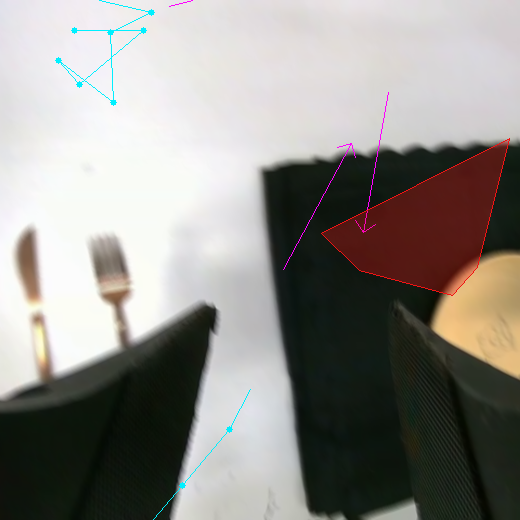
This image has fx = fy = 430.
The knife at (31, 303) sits 13.8 inches from the camera.
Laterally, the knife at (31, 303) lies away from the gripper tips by 9.1 inches to the left.
